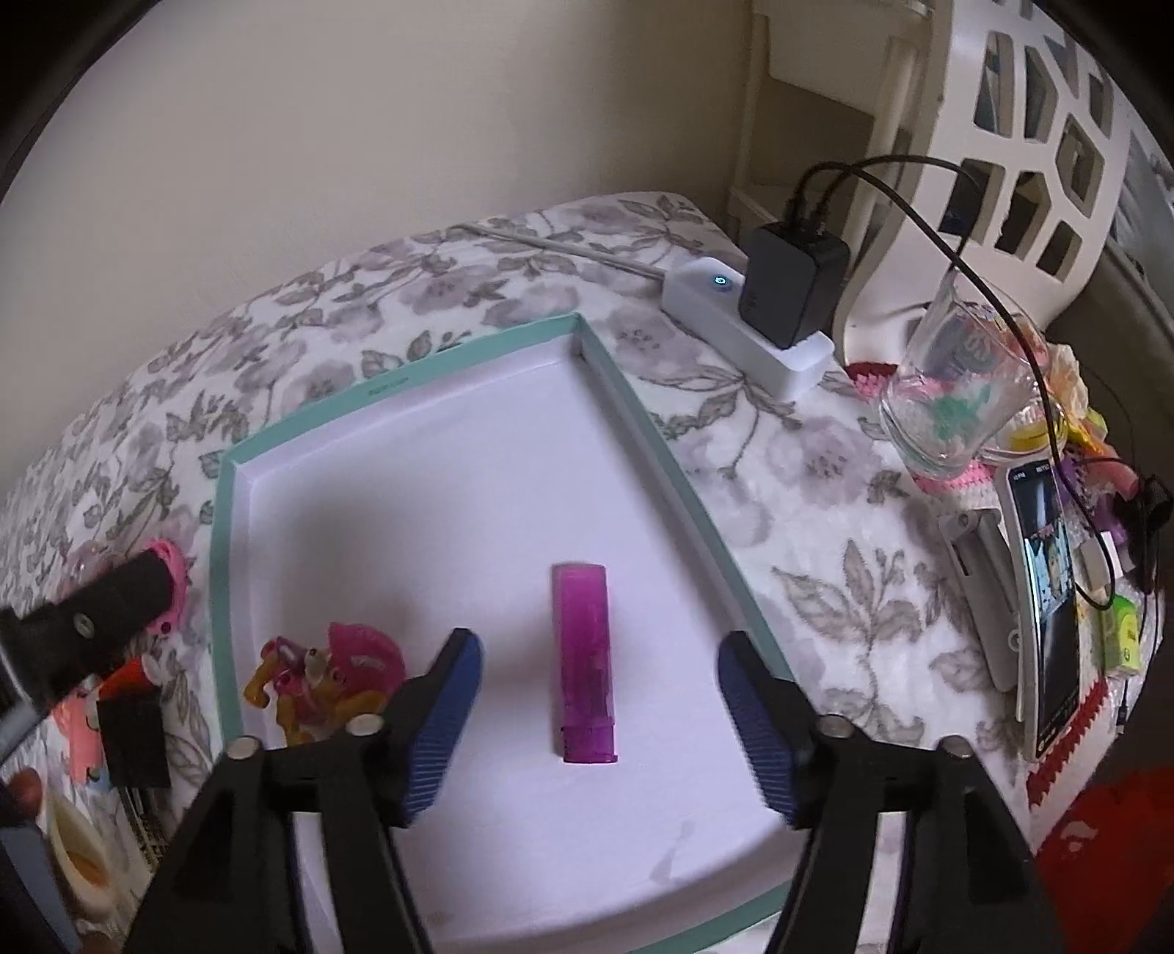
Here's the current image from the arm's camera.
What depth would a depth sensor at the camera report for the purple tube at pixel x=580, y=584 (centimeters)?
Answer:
Around 18.3 centimetres.
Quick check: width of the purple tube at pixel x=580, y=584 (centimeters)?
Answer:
Around 1.9 centimetres.
